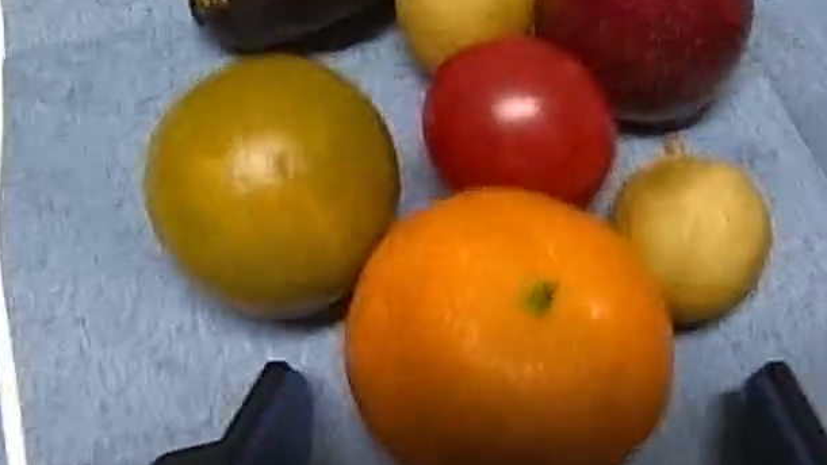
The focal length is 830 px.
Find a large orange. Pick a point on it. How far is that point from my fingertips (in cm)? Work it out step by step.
Where the fingertips would meet: at (521, 376), depth: about 13.1 cm
Large orange: at (505, 330), depth: about 9.7 cm
Ahead = object depth - fingertip depth = 9.7 - 13.1 = -3.4 cm
Right of the fingertips: about -0.2 cm
Down from the fingertips: about -1.5 cm
Straight-line distance = sqrt(ahead^2 + right^2 + down^2) = sqrt((-3.4)^2 + (-0.2)^2 + (-1.5)^2) = 3.7 cm
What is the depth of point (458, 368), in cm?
9.5
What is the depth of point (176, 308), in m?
0.127
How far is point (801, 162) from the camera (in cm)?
15.3
